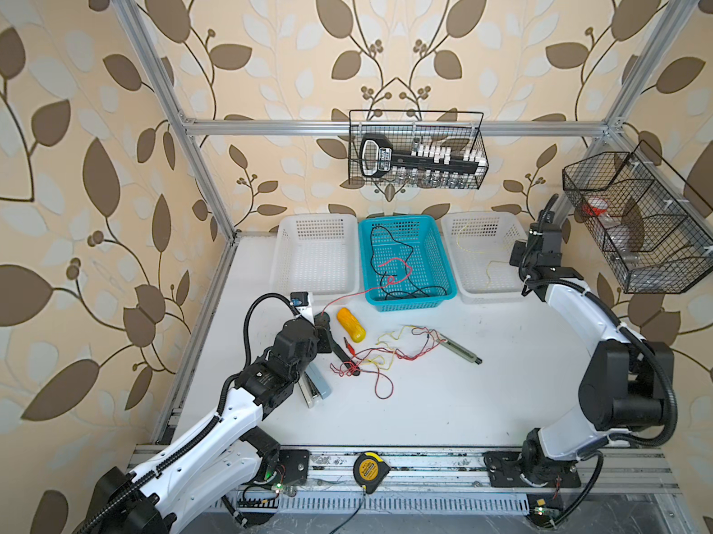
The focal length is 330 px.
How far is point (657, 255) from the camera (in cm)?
74.9
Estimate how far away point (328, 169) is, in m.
1.03
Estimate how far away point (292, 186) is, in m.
1.10
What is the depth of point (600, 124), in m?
0.92
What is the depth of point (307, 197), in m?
1.14
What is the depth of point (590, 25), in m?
0.76
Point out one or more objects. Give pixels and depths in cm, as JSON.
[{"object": "yellow tape measure", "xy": [368, 468], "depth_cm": 72.3}, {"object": "red item in basket", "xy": [587, 209], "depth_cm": 83.1}]
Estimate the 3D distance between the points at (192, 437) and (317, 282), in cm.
65.6
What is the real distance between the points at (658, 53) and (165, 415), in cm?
150.2
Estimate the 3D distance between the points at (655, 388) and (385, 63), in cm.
84.4
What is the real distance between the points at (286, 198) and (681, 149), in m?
1.06
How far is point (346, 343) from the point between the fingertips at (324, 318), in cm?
16.9
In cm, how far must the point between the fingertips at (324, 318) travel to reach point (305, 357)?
19.5
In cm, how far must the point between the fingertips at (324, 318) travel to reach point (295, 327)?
20.7
